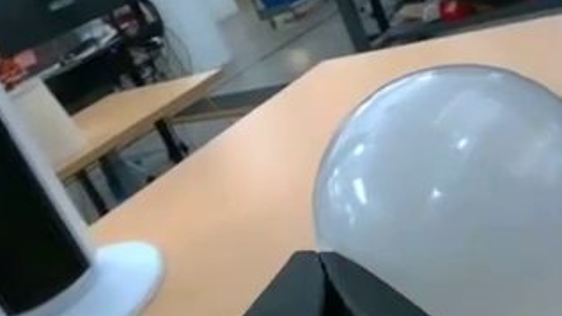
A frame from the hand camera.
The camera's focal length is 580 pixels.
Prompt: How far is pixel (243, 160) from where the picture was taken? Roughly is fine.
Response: 105cm

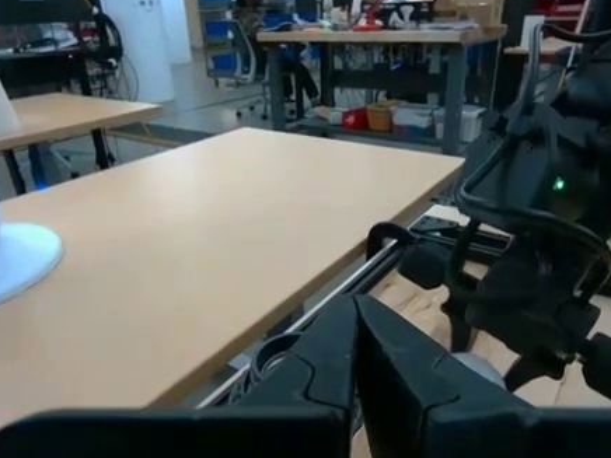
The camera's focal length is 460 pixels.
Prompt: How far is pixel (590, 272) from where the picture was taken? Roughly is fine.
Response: 30cm

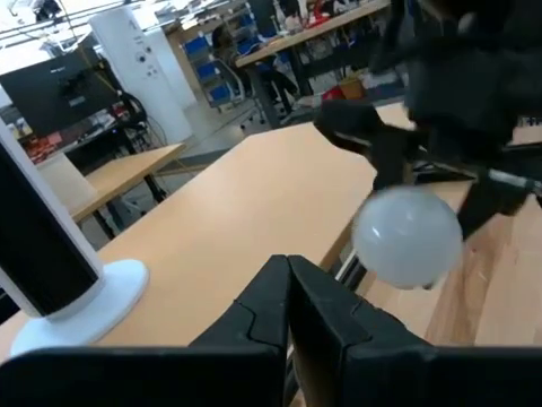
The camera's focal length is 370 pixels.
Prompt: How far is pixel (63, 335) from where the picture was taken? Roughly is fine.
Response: 64cm

